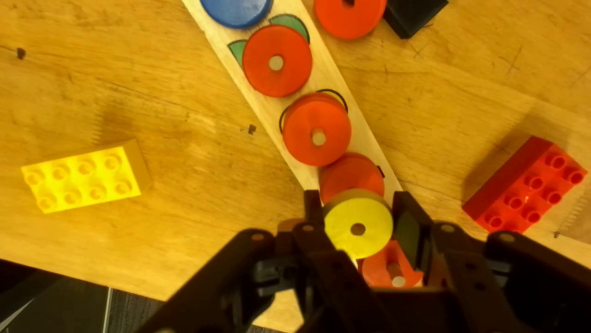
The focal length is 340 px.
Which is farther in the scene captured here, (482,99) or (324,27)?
(482,99)

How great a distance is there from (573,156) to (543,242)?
64 mm

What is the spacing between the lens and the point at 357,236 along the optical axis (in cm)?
16.3

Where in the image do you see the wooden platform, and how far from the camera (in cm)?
[259, 99], 19.6 cm

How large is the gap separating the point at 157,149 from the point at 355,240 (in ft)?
0.449

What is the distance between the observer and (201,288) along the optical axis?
0.305 ft

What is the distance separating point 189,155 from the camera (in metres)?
0.217

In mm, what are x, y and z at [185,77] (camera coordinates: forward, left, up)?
(201, 66, 53)

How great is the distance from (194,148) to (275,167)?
5.3 cm

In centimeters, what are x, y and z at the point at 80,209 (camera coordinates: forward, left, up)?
(23.1, 14.8, -2.8)

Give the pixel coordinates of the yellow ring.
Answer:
(358,212)

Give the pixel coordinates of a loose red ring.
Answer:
[349,18]

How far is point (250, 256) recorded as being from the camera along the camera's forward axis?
108 mm

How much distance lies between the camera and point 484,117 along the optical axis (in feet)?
0.687

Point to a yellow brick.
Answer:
(85, 178)

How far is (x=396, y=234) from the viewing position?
0.164 m

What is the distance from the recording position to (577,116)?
0.687 feet

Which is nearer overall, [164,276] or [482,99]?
[482,99]

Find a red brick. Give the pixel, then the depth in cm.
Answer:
(526, 184), 20.2 cm

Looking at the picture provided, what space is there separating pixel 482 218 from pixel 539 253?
0.109 m

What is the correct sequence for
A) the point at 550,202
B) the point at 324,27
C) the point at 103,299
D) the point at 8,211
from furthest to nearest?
the point at 103,299 > the point at 8,211 > the point at 550,202 > the point at 324,27

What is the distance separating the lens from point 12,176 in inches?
8.78
